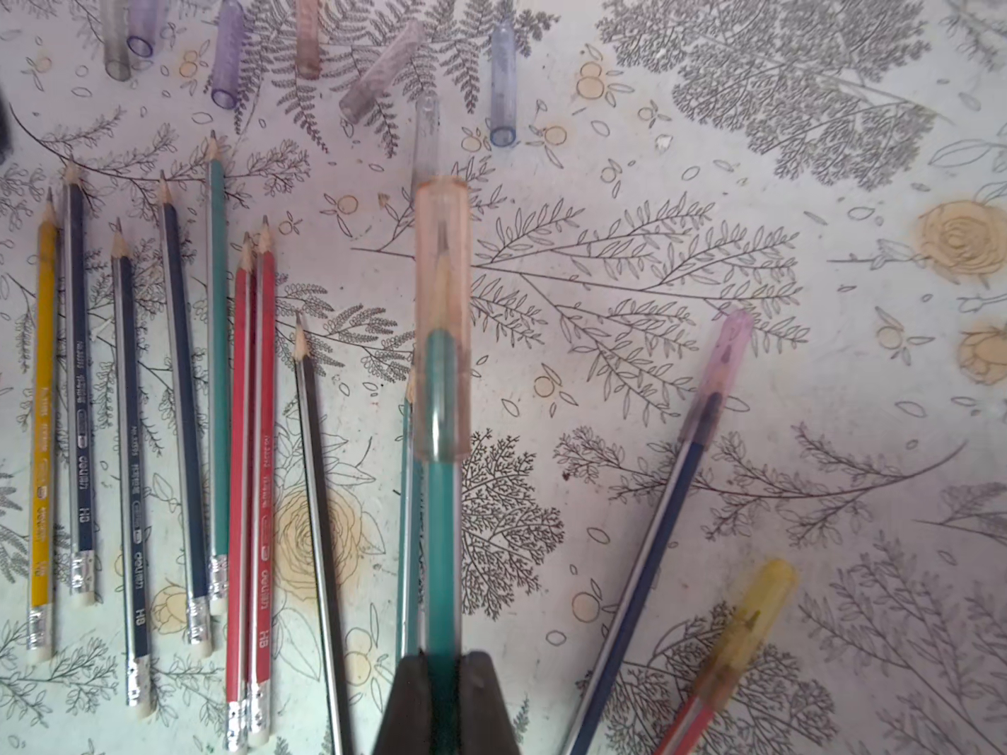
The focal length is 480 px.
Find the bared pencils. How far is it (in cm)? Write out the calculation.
Location: (183, 441)
Edge pixels: (174, 207), (201, 652)
Apparent size = sqrt((201 - 174)**2 + (652 - 207)**2) = 446 px
True size ~ 16.8 cm
Distance = focal length * true size / apparent size = 480 * 16.8 / 446 = 18.1 cm
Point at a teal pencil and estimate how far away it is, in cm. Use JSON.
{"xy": [442, 551], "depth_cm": 9.4}
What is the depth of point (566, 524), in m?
0.17
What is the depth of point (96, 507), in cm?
18.8
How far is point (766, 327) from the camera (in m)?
0.17
